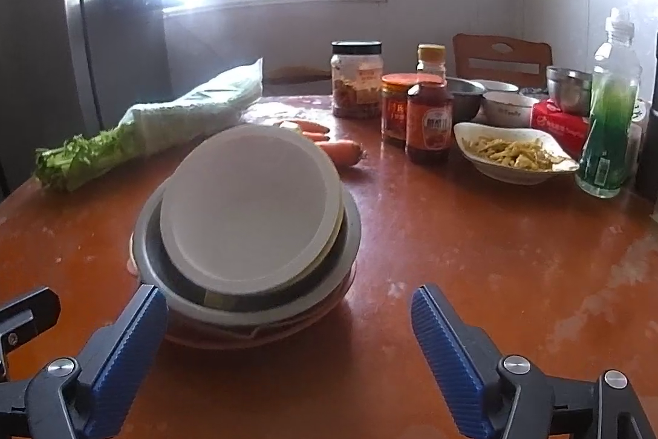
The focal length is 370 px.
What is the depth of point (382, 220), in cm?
35.5
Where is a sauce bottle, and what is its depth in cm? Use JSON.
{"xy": [428, 98], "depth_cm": 43.6}
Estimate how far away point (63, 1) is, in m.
0.776
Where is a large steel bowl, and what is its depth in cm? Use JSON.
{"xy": [570, 87], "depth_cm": 42.3}
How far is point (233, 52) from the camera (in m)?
1.467
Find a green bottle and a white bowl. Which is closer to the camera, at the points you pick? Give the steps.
Green bottle: at (600, 175), depth: about 34.3 cm
White bowl: at (250, 207), depth: about 23.2 cm
Compare the depths: 23.2 < 34.3
Answer: white bowl
